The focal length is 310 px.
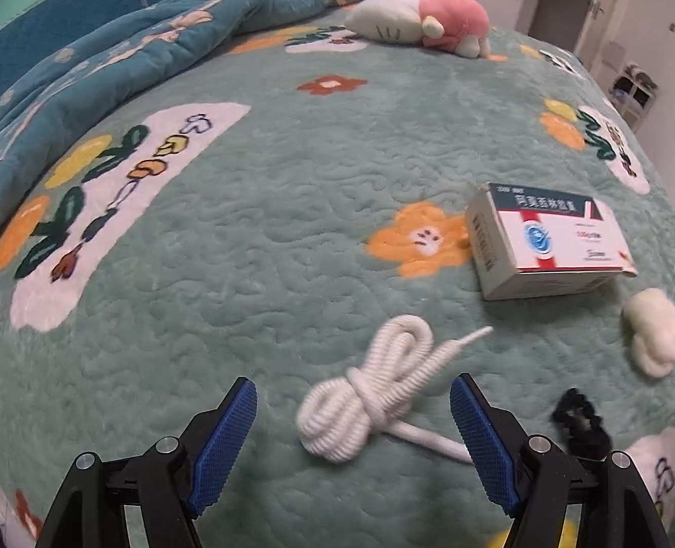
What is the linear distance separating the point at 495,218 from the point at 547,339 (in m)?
0.087

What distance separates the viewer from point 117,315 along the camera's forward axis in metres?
0.173

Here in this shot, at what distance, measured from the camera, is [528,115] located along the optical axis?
32.0 centimetres

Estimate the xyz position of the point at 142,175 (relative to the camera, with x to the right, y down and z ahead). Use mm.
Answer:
(-193, -102, 257)

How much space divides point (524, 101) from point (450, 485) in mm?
478

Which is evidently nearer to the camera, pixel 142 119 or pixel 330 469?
pixel 330 469

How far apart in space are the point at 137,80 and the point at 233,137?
330 millimetres

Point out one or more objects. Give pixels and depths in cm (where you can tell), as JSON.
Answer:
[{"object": "coiled white cord", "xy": [373, 393]}, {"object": "white medicine box", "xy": [541, 241], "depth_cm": 15.1}, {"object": "cream cotton wad", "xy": [655, 333]}, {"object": "black hair tie", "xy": [581, 419]}, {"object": "green flowered bedspread", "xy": [251, 261], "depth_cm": 19.6}]

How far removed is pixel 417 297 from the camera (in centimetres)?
18.3

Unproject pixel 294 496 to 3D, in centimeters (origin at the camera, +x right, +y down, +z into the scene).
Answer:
(-2.2, 10.6, 12.2)

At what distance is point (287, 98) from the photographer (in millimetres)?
332

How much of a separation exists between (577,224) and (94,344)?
330 mm

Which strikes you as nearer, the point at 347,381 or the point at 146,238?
the point at 347,381

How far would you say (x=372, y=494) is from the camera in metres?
0.122

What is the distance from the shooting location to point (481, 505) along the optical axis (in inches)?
4.49

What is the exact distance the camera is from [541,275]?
14.4 cm

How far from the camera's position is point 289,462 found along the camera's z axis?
130mm

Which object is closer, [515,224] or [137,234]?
[515,224]
